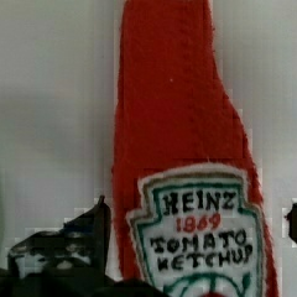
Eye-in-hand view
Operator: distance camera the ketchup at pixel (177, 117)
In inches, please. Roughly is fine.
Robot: 6 inches
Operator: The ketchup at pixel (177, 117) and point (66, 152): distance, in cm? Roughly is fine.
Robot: 7 centimetres
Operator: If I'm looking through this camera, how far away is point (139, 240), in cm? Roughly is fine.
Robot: 15 centimetres
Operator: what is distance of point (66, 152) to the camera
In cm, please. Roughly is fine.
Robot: 20 centimetres
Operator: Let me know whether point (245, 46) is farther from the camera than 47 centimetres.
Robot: no
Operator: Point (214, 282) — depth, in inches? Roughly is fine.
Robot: 6 inches
